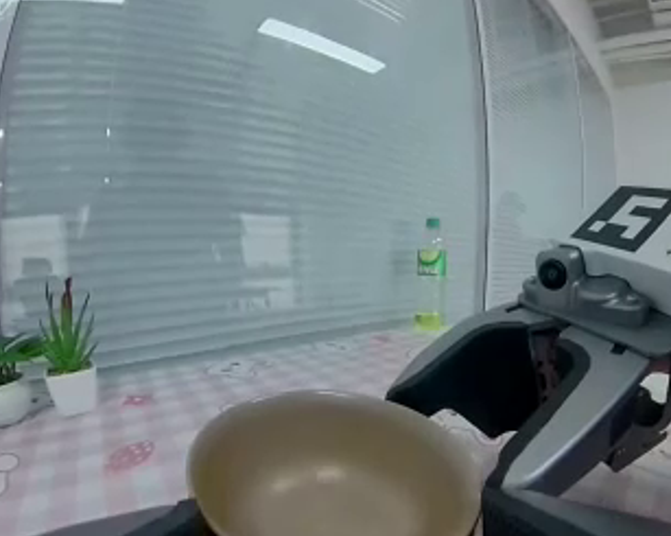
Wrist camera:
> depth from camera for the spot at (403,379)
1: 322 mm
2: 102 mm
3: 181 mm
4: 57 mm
3: 181 mm
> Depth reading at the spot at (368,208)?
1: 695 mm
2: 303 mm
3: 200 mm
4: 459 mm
1: 695 mm
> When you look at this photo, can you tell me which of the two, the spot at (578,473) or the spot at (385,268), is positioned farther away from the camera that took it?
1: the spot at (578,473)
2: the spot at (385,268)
2: the spot at (385,268)
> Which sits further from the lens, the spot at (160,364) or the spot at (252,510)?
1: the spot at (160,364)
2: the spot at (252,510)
1: the spot at (160,364)
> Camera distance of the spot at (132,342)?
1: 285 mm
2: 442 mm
2: 442 mm
